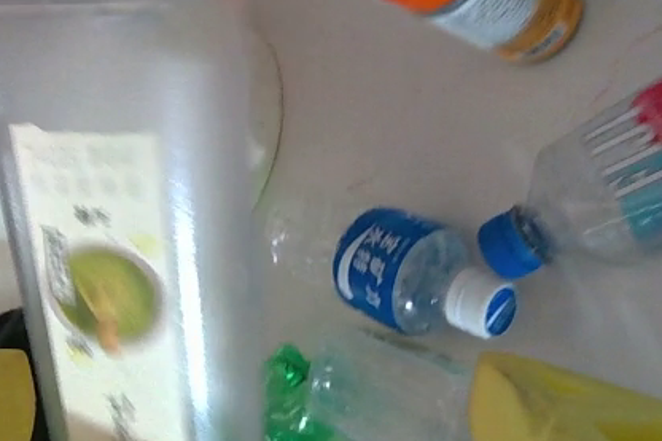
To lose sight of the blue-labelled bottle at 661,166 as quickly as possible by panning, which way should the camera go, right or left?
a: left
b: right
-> a
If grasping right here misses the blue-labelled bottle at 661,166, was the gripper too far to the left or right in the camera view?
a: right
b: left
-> b
